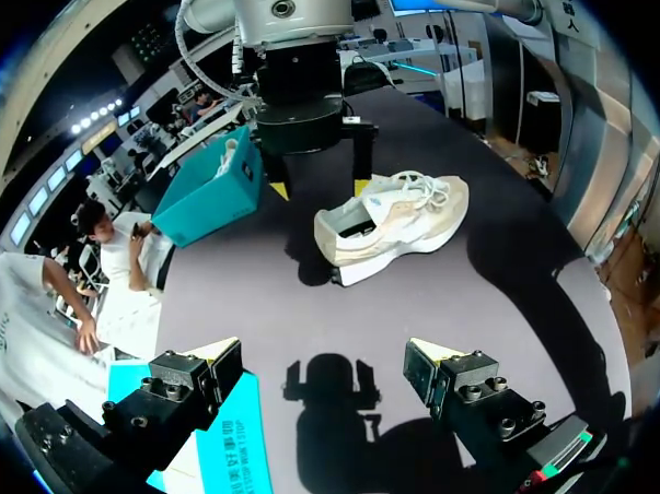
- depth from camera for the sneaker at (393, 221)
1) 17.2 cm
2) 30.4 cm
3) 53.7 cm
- 2
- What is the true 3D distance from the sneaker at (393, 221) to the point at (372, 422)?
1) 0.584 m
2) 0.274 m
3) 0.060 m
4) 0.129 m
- 2
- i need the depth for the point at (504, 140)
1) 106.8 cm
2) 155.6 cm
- 2
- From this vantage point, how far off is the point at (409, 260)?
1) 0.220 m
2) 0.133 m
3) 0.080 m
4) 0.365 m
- 4
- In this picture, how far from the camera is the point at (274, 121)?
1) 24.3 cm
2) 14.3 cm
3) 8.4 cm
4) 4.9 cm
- 2
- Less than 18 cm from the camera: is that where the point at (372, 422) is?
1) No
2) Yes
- 1
